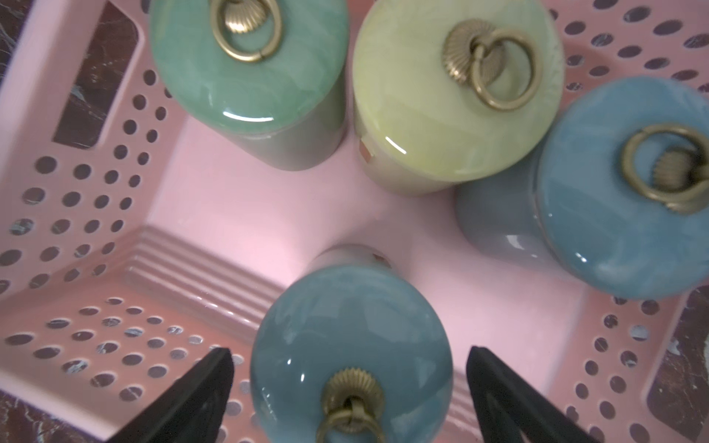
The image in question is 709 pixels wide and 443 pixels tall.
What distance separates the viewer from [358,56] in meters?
0.095

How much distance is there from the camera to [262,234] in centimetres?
18.2

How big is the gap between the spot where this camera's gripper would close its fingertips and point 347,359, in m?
0.008

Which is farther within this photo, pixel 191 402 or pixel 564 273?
pixel 564 273

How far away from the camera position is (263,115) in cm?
9.6

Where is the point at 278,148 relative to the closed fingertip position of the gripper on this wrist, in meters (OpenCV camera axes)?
(-0.034, -0.082, 0.025)

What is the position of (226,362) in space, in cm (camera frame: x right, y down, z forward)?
(-4.5, 5.0, 9.3)

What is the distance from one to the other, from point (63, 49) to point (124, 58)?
101 mm

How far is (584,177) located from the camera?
3.47 inches

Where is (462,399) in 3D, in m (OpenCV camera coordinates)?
(0.083, 0.122, 0.179)

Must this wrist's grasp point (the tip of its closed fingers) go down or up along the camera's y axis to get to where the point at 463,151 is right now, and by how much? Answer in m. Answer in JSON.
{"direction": "up", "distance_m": 0.073}

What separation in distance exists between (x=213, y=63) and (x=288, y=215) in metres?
0.104

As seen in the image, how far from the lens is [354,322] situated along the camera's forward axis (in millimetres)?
90

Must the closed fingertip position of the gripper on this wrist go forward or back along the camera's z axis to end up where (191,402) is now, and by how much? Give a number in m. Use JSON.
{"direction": "back", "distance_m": 0.023}

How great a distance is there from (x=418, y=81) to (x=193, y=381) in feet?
0.383

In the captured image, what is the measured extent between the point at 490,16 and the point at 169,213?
0.214 metres

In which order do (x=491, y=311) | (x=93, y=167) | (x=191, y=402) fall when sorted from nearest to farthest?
(x=191, y=402) < (x=93, y=167) < (x=491, y=311)

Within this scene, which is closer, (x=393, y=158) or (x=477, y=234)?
(x=393, y=158)

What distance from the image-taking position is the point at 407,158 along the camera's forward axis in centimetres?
9.5

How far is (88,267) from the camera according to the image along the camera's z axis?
0.156 metres

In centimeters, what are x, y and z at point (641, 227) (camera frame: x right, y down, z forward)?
(10.2, 0.3, 8.6)

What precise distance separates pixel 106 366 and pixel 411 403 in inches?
5.78

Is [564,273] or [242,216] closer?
[564,273]

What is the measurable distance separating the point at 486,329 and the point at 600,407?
0.215 ft

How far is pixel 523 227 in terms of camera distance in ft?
0.354

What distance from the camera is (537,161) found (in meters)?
0.096

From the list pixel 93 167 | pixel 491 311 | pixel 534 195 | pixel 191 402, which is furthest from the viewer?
pixel 491 311
